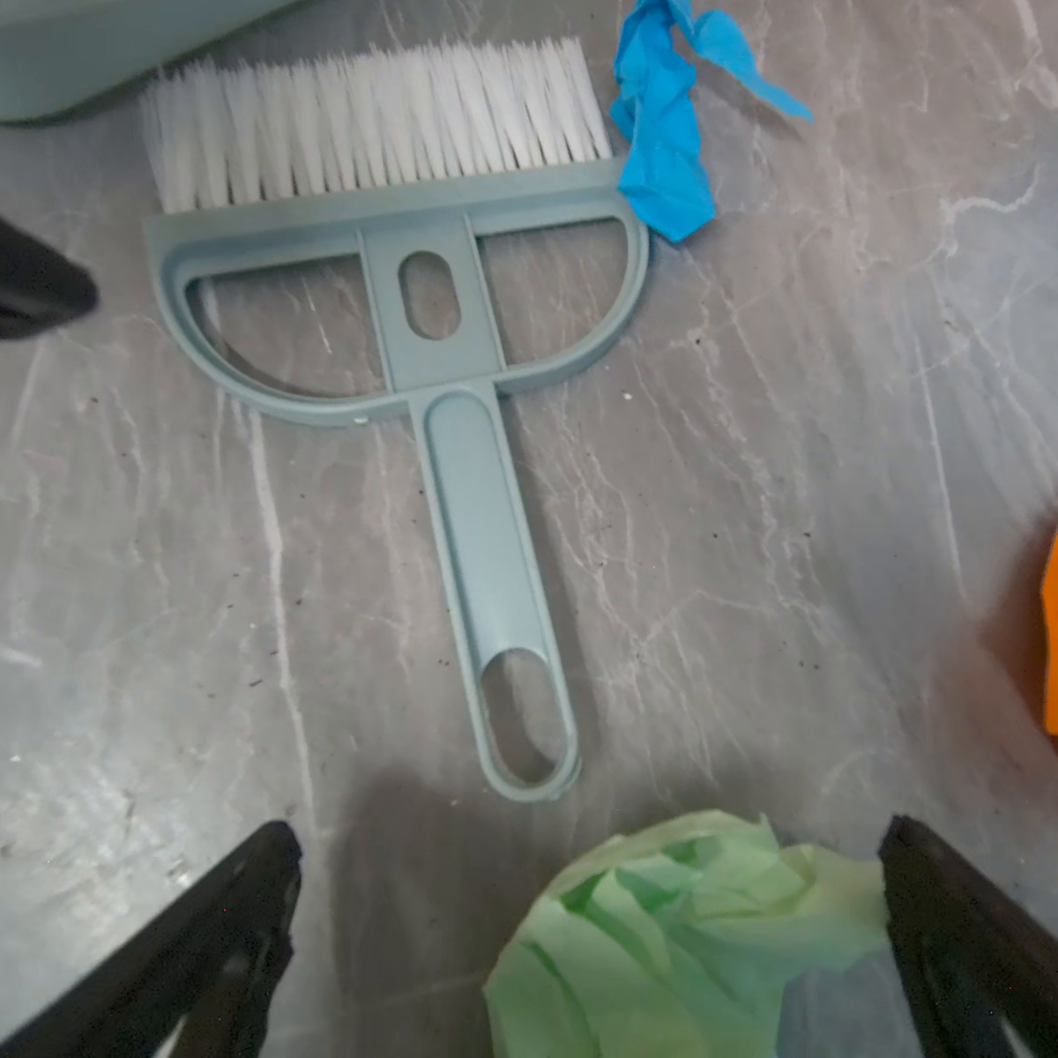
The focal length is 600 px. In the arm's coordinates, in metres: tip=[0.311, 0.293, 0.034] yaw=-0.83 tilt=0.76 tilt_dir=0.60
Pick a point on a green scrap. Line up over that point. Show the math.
Green scrap: at (678, 923)
Going straight down, the gripper lands at: (567, 823)
Offset right in the picture ~ 0.017 m
Offset up in the picture ~ -0.013 m
Picture right, in the arm's axes = (cos(yaw), sin(yaw)) = (cos(-0.83), sin(-0.83)) = (0.675, -0.738)
Picture up, in the arm's axes = (-sin(yaw), cos(yaw)) = (0.738, 0.675)
Move = offset right * picture right + offset up * picture up = 0.017 * (0.675, -0.738) + (-0.013) * (0.738, 0.675) = (0.002, -0.021) m
Target = tip + move = (0.311, 0.293) + (0.002, -0.021) = (0.313, 0.272) m
Length of the move = sqrt(0.002**2 + (-0.021)**2) = 0.021 m
Lined up to begin with (within 0.02 m)? 0.021 >= 0.02, so no
